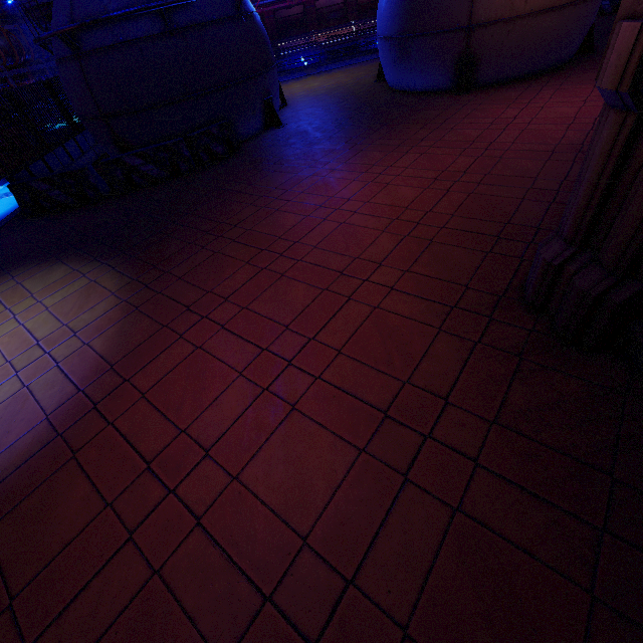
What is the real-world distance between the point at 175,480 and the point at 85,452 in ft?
4.10

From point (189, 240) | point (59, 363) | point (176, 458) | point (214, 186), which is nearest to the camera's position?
point (176, 458)

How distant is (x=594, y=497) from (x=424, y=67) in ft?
45.2

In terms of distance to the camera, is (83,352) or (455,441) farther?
(83,352)

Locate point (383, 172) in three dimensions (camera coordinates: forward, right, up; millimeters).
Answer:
(7535, 1448, 3497)

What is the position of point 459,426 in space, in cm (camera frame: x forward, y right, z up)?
(304, 131, -99)

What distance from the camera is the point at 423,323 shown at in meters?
4.03

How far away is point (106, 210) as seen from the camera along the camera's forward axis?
29.6 feet

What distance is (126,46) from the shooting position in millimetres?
9094

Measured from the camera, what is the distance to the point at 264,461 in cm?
313

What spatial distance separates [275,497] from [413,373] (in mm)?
1866

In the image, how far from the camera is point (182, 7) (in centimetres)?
915

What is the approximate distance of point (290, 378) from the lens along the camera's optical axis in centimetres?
379

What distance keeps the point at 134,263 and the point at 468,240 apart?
20.6 ft

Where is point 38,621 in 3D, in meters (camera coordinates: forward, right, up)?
(2.54, -2.24, -2.37)

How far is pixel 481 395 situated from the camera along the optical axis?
10.6 feet

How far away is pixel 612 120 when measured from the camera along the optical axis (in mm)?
2576

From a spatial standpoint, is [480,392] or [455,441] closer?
[455,441]

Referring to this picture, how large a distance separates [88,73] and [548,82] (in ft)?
46.4

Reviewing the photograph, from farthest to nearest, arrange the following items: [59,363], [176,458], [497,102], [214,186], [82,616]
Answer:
[497,102] > [214,186] > [59,363] > [176,458] > [82,616]

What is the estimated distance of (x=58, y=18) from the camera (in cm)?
948

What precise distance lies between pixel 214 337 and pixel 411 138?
7877mm

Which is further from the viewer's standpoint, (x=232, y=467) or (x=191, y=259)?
(x=191, y=259)
